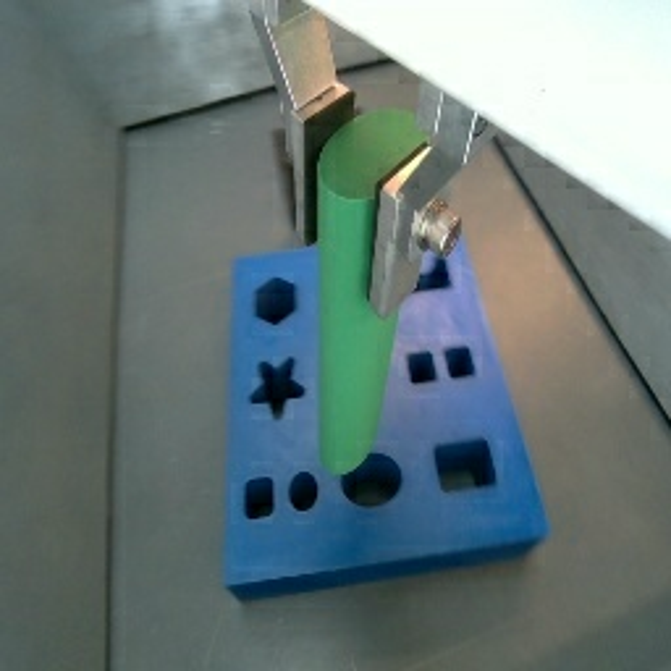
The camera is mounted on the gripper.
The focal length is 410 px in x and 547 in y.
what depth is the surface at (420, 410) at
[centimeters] 32.9 cm.
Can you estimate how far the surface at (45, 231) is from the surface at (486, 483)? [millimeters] 461 mm.
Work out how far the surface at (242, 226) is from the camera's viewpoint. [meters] 0.500 m.
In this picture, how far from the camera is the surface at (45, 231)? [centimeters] 42.2 cm.
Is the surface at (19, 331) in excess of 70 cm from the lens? No.
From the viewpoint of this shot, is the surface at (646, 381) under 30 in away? Yes.
